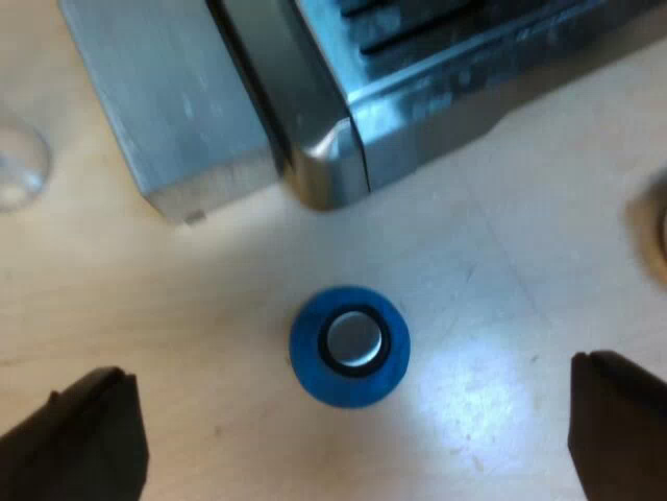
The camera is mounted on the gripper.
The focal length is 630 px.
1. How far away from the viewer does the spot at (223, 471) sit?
Approx. 26.2 cm
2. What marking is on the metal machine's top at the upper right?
Dark slots
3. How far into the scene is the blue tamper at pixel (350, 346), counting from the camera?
Approx. 20.2 cm
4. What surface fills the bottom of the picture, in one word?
Table
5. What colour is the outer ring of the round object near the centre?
Blue
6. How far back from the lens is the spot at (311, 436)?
Approx. 26.5 cm
